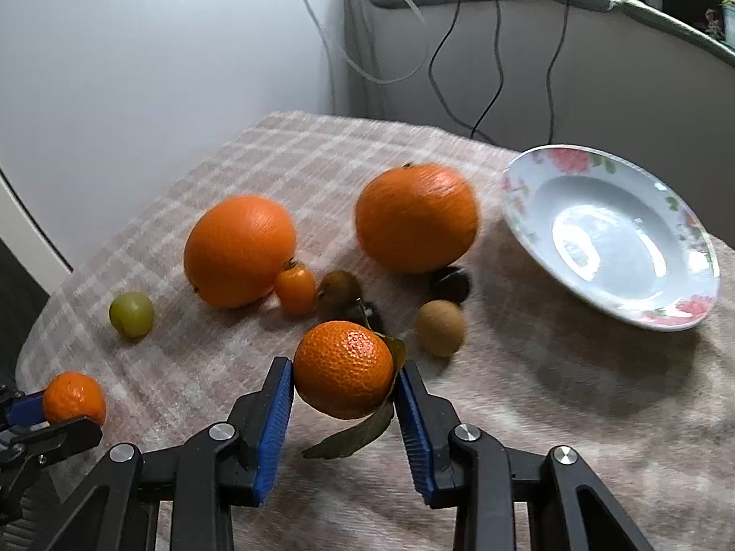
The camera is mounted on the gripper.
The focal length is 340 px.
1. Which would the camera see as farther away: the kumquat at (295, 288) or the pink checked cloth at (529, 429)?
The kumquat.
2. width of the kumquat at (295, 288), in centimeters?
Approx. 2.5 centimeters.
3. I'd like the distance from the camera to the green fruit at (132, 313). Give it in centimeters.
Approx. 19.8 centimeters.
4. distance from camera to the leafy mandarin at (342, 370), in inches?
Approx. 4.2 inches.
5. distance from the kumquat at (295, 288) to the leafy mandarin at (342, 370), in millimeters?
Approx. 91 millimeters.
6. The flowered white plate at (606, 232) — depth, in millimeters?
Approx. 190 millimeters.
